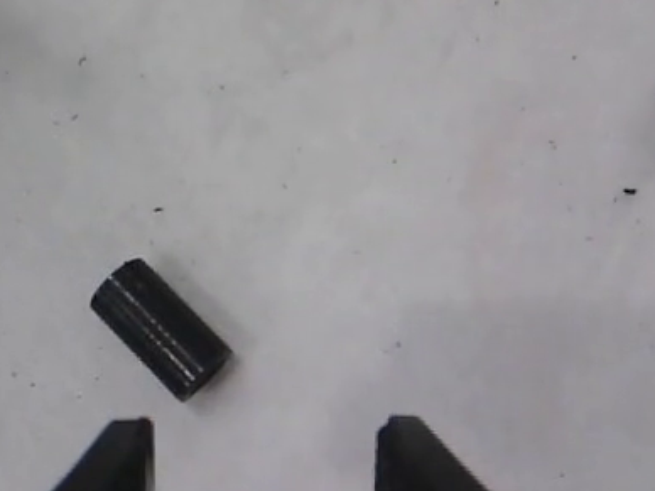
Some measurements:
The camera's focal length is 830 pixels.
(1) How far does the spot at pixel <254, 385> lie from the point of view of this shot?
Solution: 210 mm
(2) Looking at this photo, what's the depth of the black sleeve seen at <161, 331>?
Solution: 197 mm
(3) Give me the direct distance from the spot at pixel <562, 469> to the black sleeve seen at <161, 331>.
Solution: 101 mm
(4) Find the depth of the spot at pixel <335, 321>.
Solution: 210 mm
